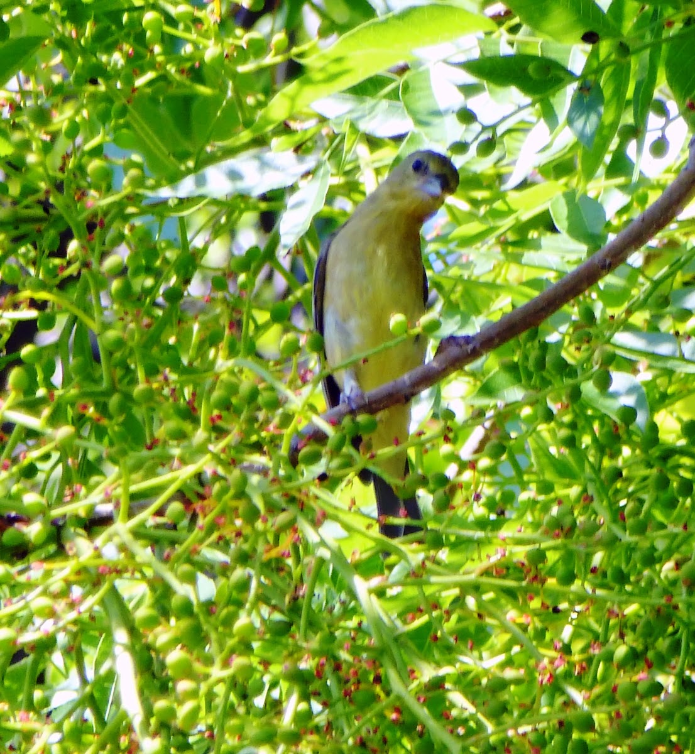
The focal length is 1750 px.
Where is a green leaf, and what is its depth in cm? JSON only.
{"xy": [242, 174], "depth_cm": 64.0}
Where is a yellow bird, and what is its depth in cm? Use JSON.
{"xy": [371, 301], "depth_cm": 88.6}
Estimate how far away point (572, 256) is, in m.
0.66
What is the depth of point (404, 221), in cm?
89.6
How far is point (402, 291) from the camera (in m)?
0.89
